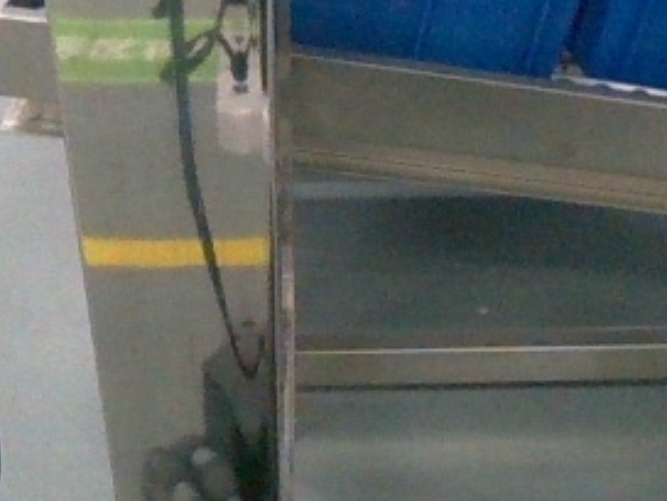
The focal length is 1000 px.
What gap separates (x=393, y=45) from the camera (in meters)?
0.845

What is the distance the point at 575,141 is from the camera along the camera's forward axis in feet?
2.783

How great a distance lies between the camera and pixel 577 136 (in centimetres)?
84.5

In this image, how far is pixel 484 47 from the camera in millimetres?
854
